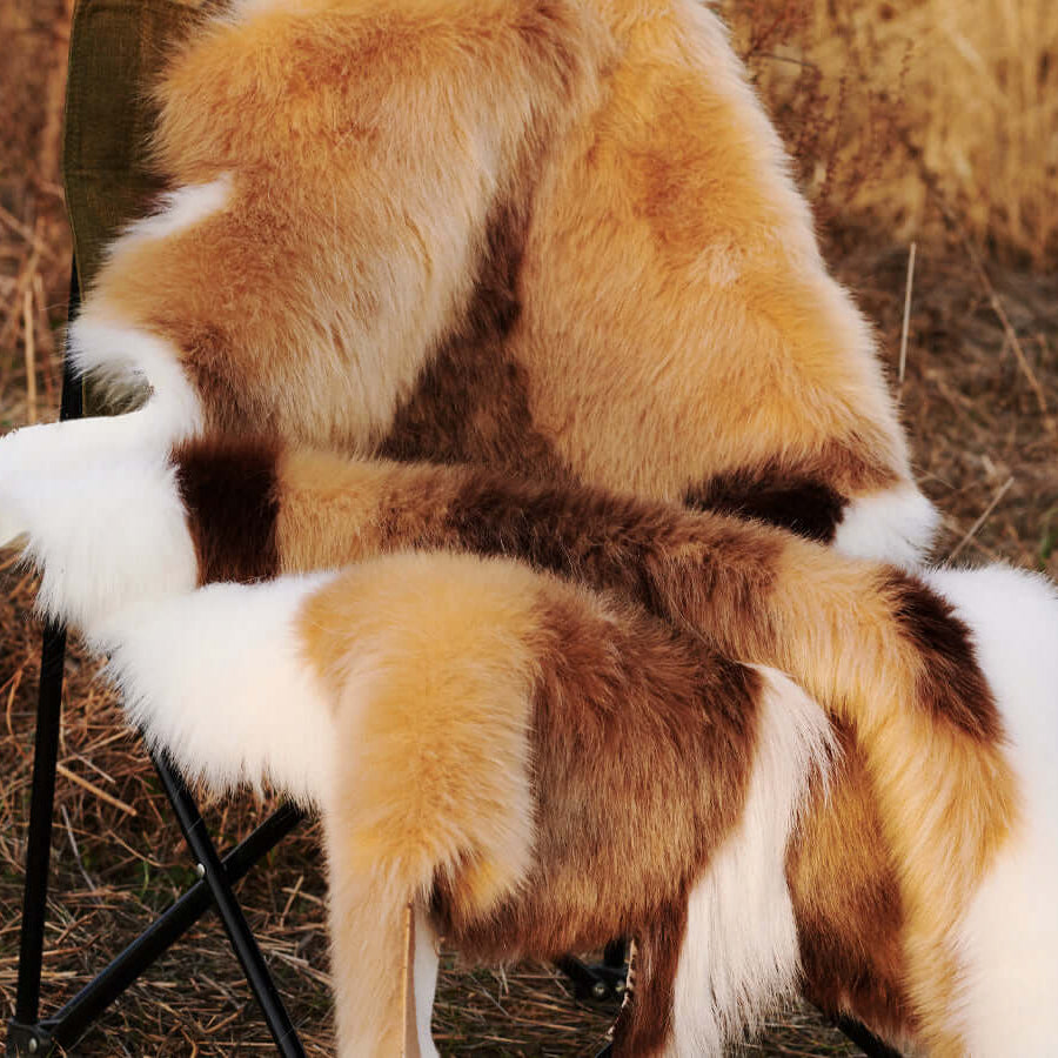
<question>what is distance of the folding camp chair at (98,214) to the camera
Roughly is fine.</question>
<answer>1.55 m</answer>
